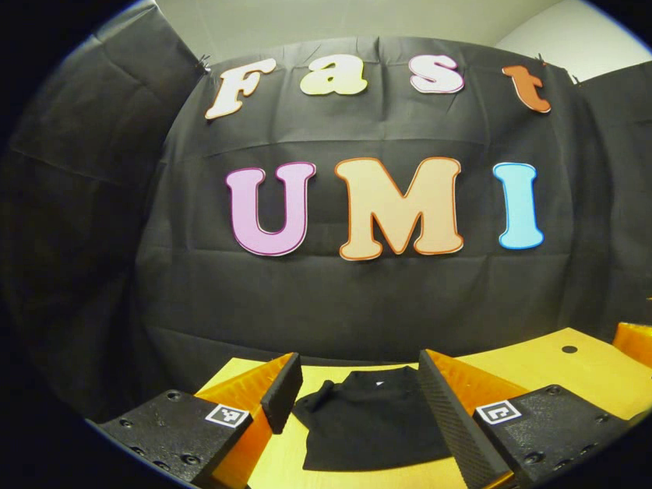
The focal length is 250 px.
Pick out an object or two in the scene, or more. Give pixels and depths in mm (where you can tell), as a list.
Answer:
- light wooden table [586,378]
- black fabric garment [370,420]: 322 mm

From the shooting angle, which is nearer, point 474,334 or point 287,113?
point 474,334

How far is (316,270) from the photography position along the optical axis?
63.8cm

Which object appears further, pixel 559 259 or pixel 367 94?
pixel 367 94

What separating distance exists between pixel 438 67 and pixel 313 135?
1.827 ft

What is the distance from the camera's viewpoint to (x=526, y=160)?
51.7 cm

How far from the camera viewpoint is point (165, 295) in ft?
2.335

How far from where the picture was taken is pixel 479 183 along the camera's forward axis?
0.563 metres

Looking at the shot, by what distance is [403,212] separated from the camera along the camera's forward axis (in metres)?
0.592

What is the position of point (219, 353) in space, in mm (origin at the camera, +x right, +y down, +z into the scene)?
(-362, 405, 685)

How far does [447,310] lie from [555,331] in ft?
1.375

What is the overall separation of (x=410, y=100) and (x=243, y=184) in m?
0.609

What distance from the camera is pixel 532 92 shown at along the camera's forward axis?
0.473 metres

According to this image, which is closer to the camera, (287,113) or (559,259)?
(559,259)

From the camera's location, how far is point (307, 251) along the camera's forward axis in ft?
2.128

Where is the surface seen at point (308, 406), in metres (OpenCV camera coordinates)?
(-0.048, 0.354, 0.378)

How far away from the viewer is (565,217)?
0.478 m

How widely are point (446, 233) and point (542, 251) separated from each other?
0.316m
